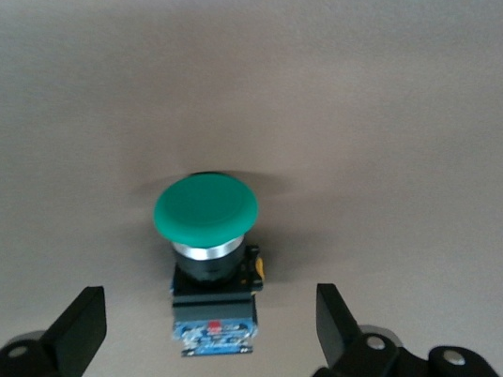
the green button in-plane gripper correction ... 0.000 m left / 0.045 m up
